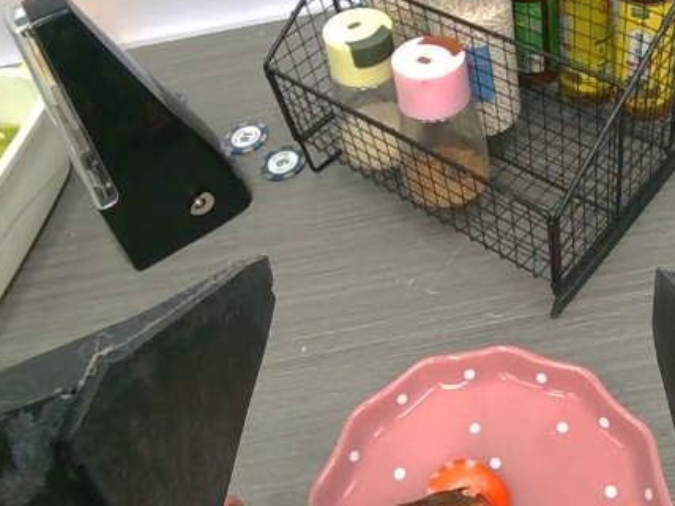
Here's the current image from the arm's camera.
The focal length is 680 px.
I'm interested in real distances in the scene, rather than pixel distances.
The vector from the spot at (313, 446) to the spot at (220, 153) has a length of 24 centimetres.
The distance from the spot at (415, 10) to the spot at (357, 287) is 20 centimetres.
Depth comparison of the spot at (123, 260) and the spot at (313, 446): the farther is the spot at (123, 260).
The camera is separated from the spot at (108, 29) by 81 centimetres.
